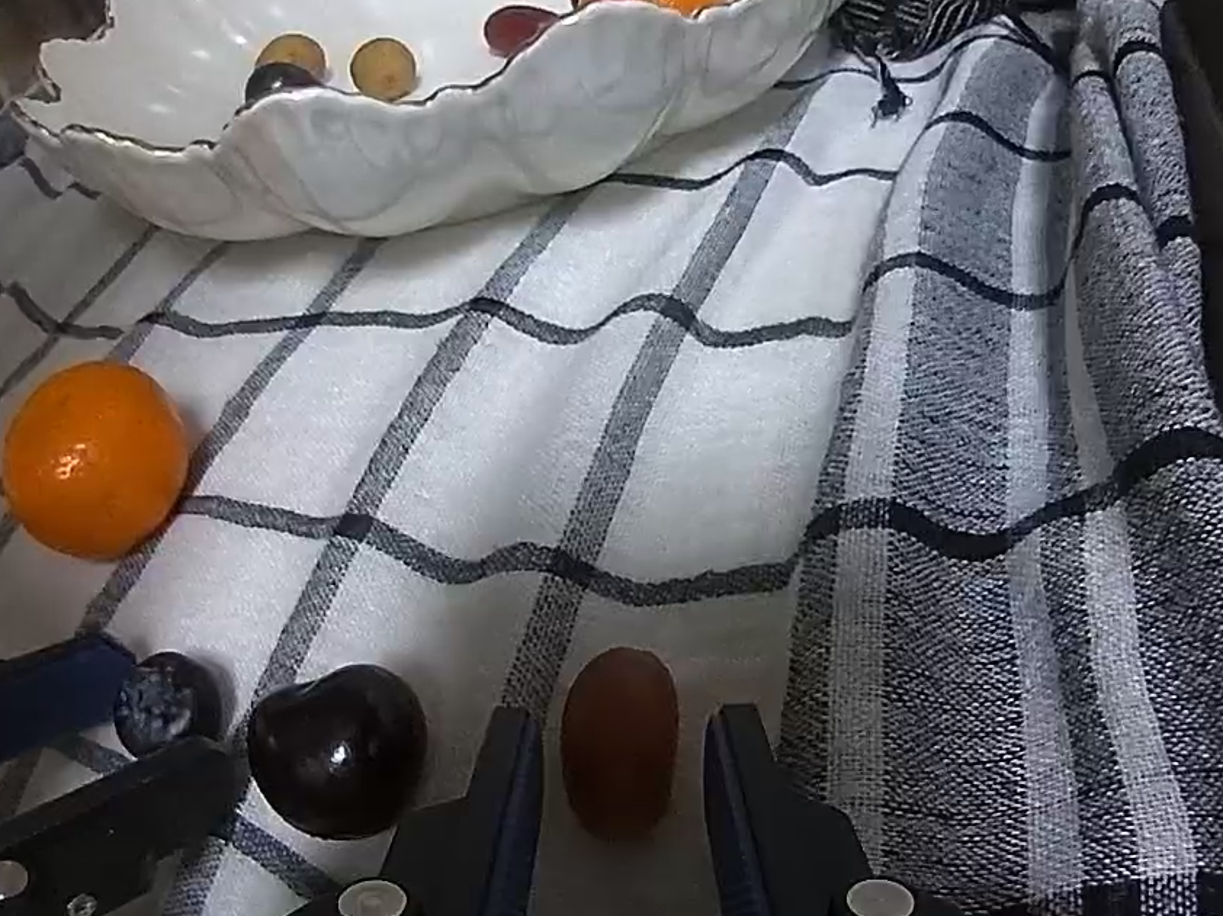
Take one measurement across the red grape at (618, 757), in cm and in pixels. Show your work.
Real span ~ 3.0 cm
Edge pixels: (612, 841), (626, 647)
Apparent span = sqrt((626 - 612)**2 + (841 - 647)**2) = 195 px
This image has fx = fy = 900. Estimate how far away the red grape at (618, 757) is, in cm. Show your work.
Depth = focal length * real span / apparent span = 900 * 3.0 / 195 = 13.8 cm
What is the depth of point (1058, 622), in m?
0.120
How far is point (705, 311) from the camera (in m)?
0.193
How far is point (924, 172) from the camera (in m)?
0.192
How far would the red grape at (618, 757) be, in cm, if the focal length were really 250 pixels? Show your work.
Depth = focal length * real span / apparent span = 250 * 3.0 / 195 = 3.8 cm
